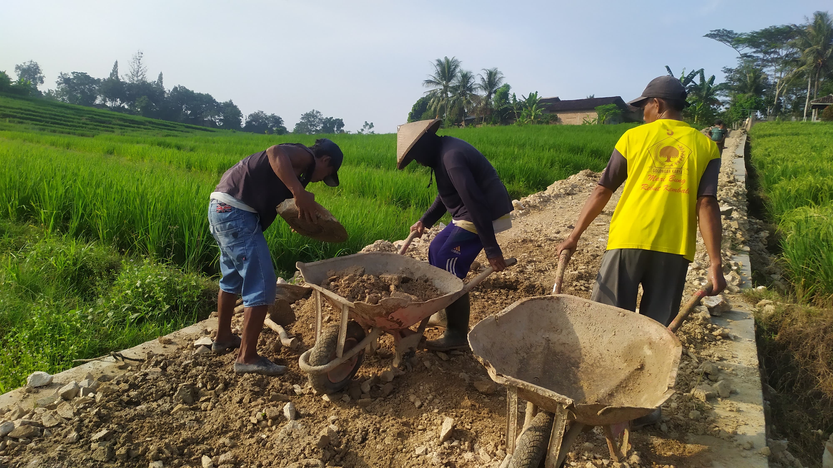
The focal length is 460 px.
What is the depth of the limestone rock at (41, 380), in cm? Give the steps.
Edges: (26, 381), (53, 376)
Real size ≈ 13.8 cm
Size in the image = √((53 - 26)² + (381 - 376)²) = 27 px
Distance = focal length × real size / size in the image = 460 × 13.8 / 27 = 235.1 cm
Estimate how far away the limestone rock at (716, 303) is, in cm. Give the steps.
Edges: (708, 310), (727, 299)
Real size ≈ 16.5 cm
Size in the image = √((727 - 708)² + (310 - 299)²) = 22 px
Distance = focal length × real size / size in the image = 460 × 16.5 / 22 = 345.0 cm
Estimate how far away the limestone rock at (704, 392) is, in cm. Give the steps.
Edges: (691, 392), (717, 392)
Real size ≈ 14.4 cm
Size in the image = 717 - 691 = 26 px
Distance = focal length × real size / size in the image = 460 × 14.4 / 26 = 254.8 cm
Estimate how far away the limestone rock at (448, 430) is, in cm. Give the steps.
Edges: (450, 417), (443, 441)
Real size ≈ 11.8 cm
Size in the image = √((450 - 443)² + (441 - 417)²) = 25 px
Distance = focal length × real size / size in the image = 460 × 11.8 / 25 = 217.1 cm
